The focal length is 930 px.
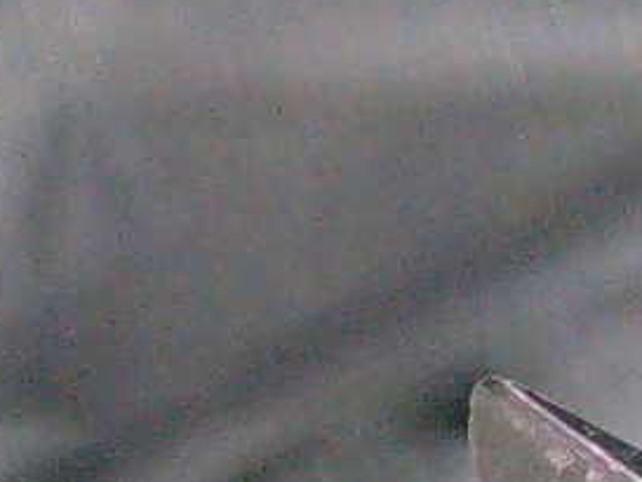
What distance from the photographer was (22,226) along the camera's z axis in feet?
0.457

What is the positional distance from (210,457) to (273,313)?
0.029m

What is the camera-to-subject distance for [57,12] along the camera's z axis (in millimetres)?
128

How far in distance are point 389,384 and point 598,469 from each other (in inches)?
2.11

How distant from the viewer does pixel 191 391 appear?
0.499 ft

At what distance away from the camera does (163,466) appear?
15.7 cm

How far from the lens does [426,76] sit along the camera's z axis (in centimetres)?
13.7

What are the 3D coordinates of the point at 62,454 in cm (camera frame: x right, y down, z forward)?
(-4.5, 3.7, 15.4)

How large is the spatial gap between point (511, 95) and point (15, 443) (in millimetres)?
98

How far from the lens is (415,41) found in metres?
0.135

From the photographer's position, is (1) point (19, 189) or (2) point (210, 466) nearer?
(1) point (19, 189)

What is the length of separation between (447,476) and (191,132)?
0.075 meters

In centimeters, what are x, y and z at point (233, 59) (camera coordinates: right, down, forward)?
(-1.3, -2.6, 13.3)

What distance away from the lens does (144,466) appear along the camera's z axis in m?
0.157

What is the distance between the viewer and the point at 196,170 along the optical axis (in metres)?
0.138

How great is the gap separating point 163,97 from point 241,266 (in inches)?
1.14

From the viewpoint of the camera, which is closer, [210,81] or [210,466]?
[210,81]

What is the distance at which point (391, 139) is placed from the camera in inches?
5.50

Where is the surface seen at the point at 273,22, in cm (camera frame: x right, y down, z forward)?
(-0.7, -3.1, 13.2)
